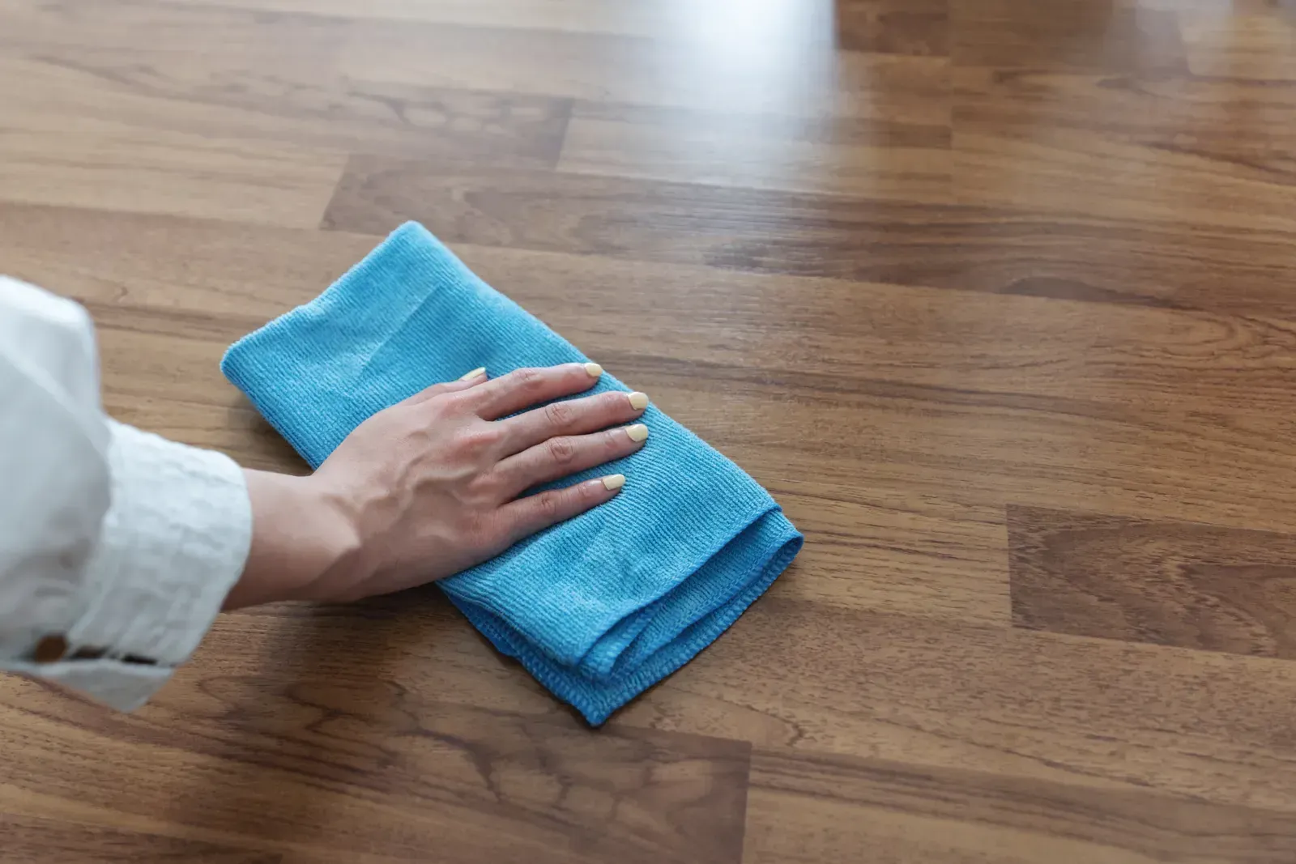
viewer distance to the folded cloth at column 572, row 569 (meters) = 0.629
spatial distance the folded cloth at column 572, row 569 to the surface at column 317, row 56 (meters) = 0.432
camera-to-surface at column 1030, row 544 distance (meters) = 0.655
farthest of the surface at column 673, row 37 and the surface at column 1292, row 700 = surface at column 673, row 37
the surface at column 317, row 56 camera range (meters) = 0.862
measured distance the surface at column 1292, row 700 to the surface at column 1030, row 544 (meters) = 0.138
